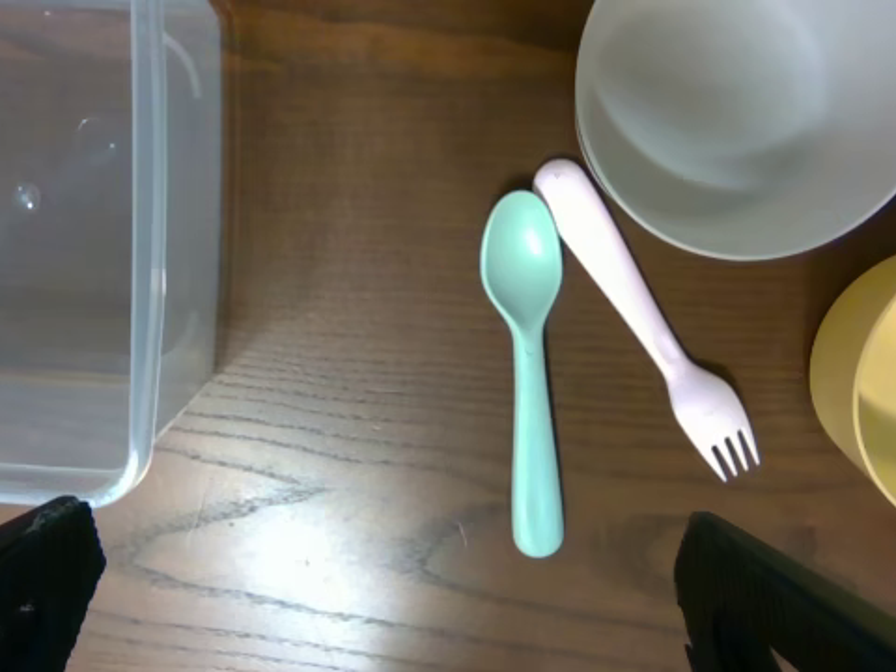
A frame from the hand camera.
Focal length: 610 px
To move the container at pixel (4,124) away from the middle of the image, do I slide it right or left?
left
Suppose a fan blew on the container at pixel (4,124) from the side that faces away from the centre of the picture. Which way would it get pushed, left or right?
right
